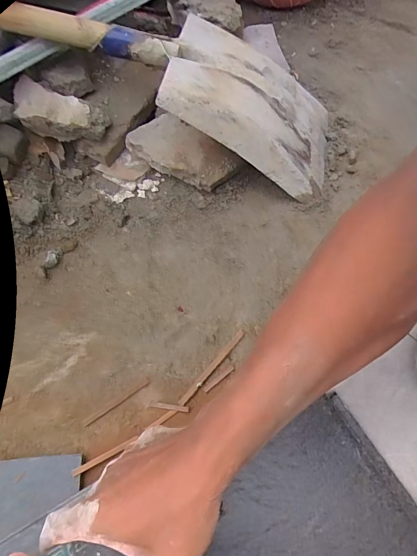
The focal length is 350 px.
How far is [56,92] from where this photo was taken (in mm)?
558

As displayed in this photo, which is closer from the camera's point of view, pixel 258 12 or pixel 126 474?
pixel 126 474

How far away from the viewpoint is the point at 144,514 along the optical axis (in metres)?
0.219

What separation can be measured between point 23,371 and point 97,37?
0.483 metres

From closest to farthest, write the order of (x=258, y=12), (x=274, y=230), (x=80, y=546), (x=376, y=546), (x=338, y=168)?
(x=80, y=546) < (x=376, y=546) < (x=274, y=230) < (x=338, y=168) < (x=258, y=12)

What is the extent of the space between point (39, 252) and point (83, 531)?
16.39 inches

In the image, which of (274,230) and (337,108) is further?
(337,108)

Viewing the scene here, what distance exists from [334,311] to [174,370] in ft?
0.976

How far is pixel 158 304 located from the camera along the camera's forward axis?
504 millimetres

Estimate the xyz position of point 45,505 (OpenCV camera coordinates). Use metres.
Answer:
(-0.188, 0.262, 0.398)

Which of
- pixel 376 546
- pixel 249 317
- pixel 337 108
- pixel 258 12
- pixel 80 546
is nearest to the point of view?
pixel 80 546

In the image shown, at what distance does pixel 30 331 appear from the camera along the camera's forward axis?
19.47 inches

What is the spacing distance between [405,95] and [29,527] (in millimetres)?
898

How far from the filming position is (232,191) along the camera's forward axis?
22.62 inches

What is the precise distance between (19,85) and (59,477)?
570mm

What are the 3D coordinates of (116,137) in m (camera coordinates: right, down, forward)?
(-0.151, -0.232, 0.570)

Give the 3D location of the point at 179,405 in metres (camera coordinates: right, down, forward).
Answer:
(-0.038, 0.165, 0.448)

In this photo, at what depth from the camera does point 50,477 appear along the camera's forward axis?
0.408 m

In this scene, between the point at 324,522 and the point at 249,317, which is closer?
the point at 324,522

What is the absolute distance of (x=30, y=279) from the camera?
1.719 ft

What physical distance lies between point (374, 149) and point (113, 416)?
0.612 metres

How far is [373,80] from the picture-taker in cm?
70.4

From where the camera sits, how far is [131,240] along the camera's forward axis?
0.543 meters
